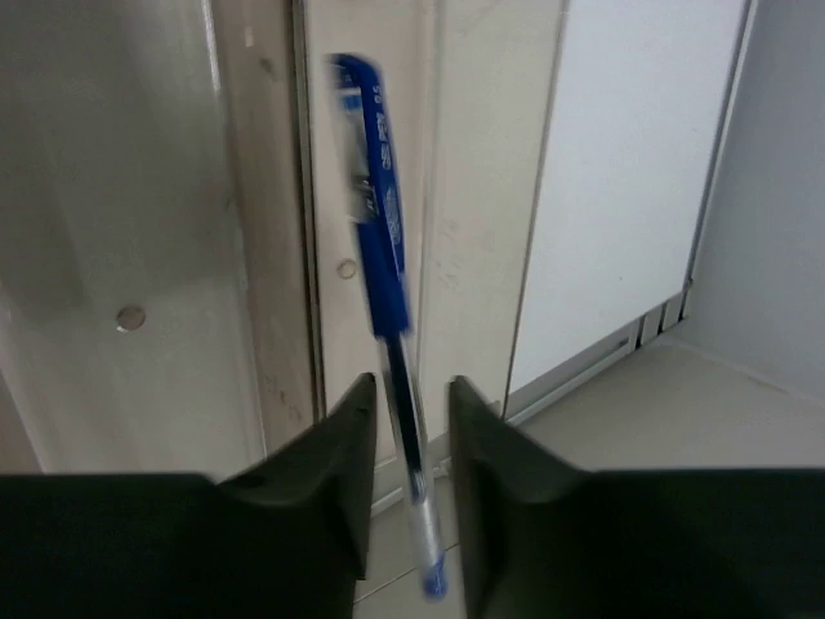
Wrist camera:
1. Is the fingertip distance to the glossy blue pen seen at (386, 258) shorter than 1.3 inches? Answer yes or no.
No
